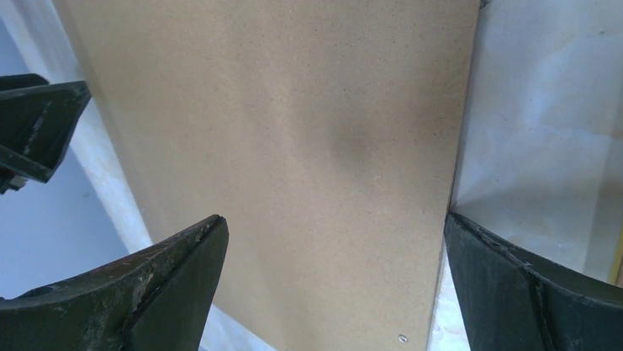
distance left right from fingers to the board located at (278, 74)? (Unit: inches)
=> left by 1.0
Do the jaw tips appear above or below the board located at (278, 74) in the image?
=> below
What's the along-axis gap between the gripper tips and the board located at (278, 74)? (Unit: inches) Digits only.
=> 2.3
